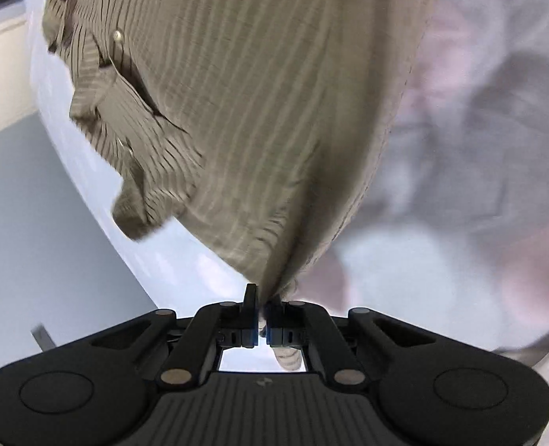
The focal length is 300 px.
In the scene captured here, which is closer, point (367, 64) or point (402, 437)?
point (402, 437)

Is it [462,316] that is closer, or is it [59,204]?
[462,316]

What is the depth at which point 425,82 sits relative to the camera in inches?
3.86

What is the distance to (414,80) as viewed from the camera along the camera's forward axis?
100 mm

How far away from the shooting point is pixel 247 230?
0.222 m

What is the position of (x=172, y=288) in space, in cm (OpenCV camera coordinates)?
(-18.8, 12.2, 51.0)

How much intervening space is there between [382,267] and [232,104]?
0.425 ft

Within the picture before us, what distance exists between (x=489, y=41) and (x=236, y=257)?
0.234m

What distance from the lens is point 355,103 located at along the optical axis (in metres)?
0.114

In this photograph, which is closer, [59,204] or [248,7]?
[248,7]

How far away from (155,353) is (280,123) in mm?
123

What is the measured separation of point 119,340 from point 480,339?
185mm

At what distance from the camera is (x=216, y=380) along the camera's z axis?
53 mm

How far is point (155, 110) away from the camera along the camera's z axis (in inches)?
8.52

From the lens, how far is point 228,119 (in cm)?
16.8

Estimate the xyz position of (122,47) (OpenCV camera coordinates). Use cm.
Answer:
(-13.4, -15.6, 20.0)

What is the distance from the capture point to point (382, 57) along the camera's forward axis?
9.5 centimetres

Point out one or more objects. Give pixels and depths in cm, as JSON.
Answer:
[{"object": "shirt", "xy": [246, 115], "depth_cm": 15.7}]
